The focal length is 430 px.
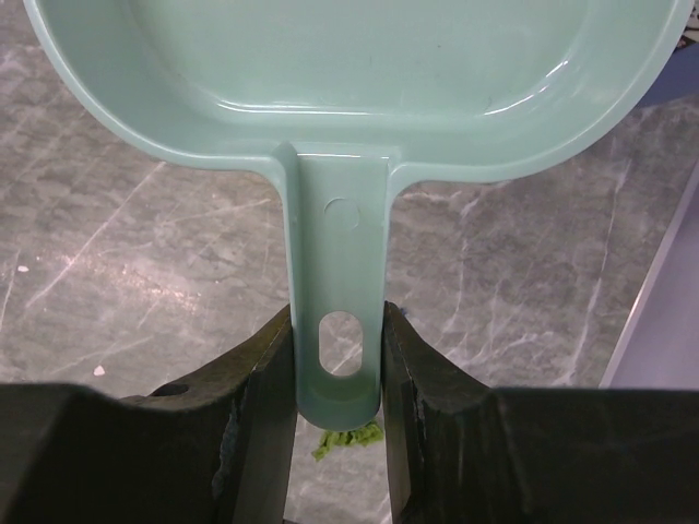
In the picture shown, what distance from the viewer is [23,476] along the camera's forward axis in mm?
30

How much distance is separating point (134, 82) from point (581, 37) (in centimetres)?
11.2

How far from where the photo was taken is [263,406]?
8.3 cm

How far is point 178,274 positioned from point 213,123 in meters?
0.278

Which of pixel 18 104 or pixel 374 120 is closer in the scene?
pixel 374 120

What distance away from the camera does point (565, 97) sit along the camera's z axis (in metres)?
0.105

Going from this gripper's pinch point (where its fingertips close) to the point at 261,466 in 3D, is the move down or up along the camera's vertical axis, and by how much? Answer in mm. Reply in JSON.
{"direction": "down", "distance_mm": 21}

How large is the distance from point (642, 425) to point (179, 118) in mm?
117

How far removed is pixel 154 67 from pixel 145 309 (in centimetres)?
29.8

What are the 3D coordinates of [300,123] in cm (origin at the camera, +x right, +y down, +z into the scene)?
(-1.5, -3.7, 11.7)

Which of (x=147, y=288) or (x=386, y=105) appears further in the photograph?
(x=147, y=288)

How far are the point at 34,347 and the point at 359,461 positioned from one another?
300mm

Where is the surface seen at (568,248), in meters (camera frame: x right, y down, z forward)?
(0.190, -0.010, 0.384)

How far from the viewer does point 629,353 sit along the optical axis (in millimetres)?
397

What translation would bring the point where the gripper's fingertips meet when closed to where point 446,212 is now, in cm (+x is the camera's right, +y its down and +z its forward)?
(8.3, -6.0, 22.6)

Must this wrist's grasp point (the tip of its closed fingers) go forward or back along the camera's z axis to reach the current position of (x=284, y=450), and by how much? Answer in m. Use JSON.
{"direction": "back", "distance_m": 0.041}

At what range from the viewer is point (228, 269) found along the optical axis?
0.368 meters

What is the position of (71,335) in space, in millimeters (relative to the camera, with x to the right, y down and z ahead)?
(-246, 65, 365)

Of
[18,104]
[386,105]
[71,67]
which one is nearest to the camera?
[71,67]

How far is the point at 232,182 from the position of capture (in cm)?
36.3

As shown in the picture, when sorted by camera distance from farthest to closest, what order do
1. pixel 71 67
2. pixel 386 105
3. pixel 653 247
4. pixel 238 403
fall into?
pixel 653 247 → pixel 386 105 → pixel 71 67 → pixel 238 403

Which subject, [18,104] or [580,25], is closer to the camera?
[580,25]

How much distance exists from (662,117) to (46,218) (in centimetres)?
54.4

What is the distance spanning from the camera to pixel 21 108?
0.349 m

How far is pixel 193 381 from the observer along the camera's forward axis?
0.269 ft

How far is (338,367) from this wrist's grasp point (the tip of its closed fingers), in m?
0.243

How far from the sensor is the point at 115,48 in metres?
0.106
